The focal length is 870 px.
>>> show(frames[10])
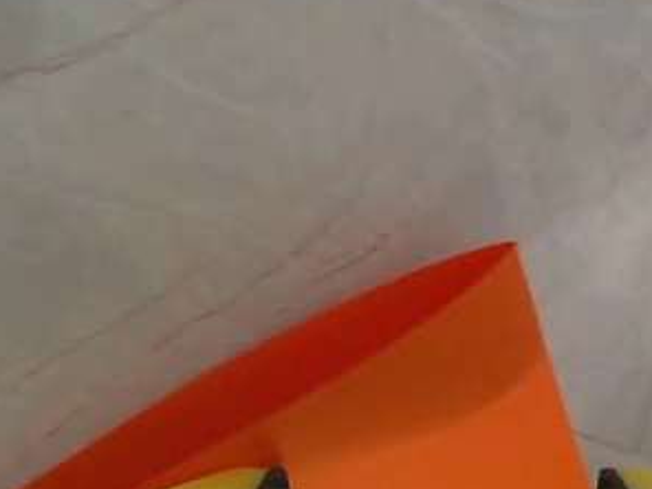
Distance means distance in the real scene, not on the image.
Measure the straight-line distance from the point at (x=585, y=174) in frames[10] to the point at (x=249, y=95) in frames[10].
2.0 inches

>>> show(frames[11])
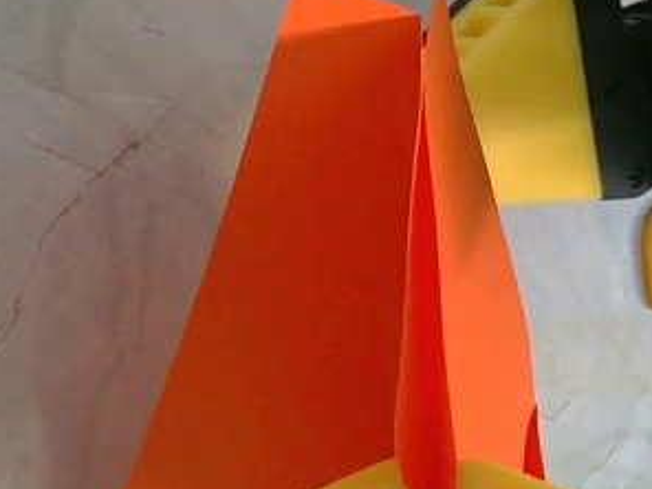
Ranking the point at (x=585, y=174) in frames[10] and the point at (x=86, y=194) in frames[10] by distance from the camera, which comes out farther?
the point at (x=585, y=174) in frames[10]

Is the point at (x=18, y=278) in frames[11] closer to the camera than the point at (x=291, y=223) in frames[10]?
no

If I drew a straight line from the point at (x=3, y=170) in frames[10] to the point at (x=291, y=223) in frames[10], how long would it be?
1.2 inches

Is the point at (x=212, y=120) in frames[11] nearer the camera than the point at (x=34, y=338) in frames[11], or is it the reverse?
the point at (x=34, y=338) in frames[11]

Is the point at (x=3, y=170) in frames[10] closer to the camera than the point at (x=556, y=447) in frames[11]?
yes

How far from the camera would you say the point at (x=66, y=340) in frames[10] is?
3.7 inches

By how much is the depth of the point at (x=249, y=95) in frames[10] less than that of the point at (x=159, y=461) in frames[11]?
1.5 inches

